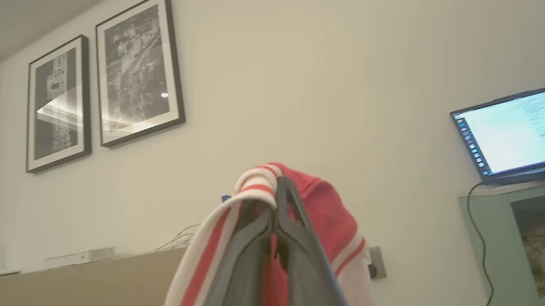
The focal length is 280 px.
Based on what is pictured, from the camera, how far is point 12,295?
35.90 inches

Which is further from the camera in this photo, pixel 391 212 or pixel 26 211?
pixel 26 211

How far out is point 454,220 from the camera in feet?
2.490

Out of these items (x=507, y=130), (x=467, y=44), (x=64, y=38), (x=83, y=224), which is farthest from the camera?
(x=64, y=38)

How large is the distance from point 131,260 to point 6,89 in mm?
1550

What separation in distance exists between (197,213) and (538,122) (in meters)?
1.045

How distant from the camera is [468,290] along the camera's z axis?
71.3 centimetres

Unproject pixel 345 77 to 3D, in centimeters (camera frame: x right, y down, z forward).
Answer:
(24.0, -24.8, 93.7)

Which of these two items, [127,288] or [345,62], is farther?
[345,62]

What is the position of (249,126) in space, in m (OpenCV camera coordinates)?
(-0.084, -0.094, 1.018)

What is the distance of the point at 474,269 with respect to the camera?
2.352ft

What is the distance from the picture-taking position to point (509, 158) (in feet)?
2.256

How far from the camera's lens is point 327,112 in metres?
0.936

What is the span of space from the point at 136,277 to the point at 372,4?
1.124 metres

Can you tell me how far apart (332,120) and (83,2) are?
144.5cm

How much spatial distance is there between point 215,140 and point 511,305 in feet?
3.163

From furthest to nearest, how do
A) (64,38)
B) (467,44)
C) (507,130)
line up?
(64,38)
(467,44)
(507,130)

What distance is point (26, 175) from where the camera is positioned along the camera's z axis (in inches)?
54.51

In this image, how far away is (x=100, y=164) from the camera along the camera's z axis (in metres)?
1.224

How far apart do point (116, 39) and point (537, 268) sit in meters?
1.717

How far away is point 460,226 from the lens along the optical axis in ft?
2.458

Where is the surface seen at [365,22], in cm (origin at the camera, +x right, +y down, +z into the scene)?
(31.0, -43.8, 95.2)

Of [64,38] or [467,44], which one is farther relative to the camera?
[64,38]
